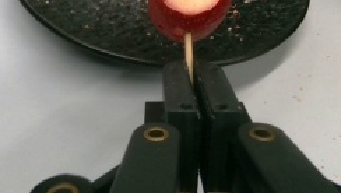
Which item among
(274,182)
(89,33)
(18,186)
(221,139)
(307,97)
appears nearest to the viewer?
(274,182)

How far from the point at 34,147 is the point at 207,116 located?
3.95 inches

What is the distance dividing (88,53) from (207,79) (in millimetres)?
106

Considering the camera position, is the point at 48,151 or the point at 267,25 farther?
the point at 267,25

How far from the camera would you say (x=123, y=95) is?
16.6 cm

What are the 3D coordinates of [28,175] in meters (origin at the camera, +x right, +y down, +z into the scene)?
(-0.064, 0.035, 0.137)

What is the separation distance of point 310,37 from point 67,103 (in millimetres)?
169

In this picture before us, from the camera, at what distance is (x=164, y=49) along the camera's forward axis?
162mm

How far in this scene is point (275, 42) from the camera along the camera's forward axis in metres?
0.174

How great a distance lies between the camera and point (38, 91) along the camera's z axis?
15.9 cm

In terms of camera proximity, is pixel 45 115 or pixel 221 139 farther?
pixel 45 115

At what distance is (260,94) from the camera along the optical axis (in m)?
0.181

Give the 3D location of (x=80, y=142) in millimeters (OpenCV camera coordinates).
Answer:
(-44, 22, 149)

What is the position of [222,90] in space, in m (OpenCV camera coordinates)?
(0.015, -0.002, 0.086)

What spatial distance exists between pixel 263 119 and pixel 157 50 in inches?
2.76

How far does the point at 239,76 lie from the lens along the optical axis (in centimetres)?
18.7

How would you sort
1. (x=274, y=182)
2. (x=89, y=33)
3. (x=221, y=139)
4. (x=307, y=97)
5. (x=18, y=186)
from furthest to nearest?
1. (x=307, y=97)
2. (x=89, y=33)
3. (x=18, y=186)
4. (x=221, y=139)
5. (x=274, y=182)

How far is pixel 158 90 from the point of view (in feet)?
0.560

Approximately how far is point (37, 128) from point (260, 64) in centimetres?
13.6

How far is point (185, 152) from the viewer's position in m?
0.080

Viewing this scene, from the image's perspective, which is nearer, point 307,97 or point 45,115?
point 45,115

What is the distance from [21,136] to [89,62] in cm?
5.5

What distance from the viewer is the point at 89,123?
154mm
